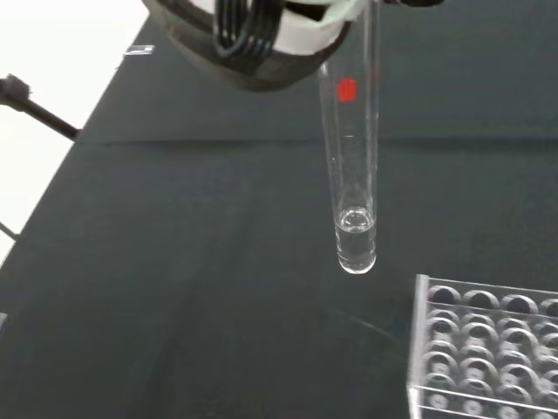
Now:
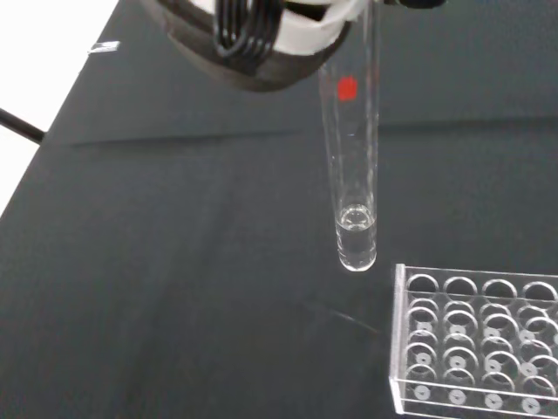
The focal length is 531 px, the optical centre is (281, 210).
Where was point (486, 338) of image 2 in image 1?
[503, 351]
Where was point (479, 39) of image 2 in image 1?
[508, 58]
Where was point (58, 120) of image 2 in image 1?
[93, 118]
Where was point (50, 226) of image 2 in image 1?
[81, 221]
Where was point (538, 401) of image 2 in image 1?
[552, 415]
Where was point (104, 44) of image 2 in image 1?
[138, 48]
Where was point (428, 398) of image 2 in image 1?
[444, 407]
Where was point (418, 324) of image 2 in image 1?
[437, 334]
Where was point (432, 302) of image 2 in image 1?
[452, 314]
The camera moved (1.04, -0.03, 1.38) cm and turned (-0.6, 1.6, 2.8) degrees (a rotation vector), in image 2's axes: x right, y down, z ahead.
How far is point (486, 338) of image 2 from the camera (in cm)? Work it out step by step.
In image 1: (503, 351)
Lens distortion: small
Without the rotation = (503, 351) rotated by (0.6, -1.6, -2.8) degrees = (492, 333)
Parallax in x = 492 − 486 = 6 px, too small to triangulate
Depth by eye ≈ 39.9 cm
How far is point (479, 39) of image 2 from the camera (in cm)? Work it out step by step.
In image 1: (508, 58)
Lens distortion: small
Without the rotation = (508, 58) rotated by (0.6, -1.6, -2.8) degrees = (484, 43)
Parallax in x = 484 − 479 = 5 px, too small to triangulate
Depth by eye ≈ 59.3 cm
